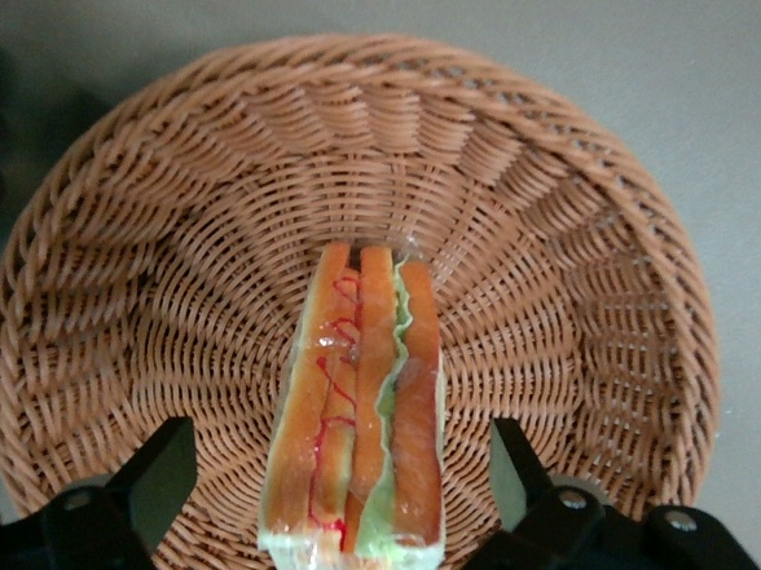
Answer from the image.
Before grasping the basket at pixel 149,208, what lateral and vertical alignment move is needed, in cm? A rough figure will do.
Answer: It needs 9 centimetres left and 7 centimetres up.
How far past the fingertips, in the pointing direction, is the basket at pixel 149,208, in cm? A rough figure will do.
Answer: About 6 centimetres along the axis.
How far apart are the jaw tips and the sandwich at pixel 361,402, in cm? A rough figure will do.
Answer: About 2 centimetres from the sandwich at pixel 361,402.
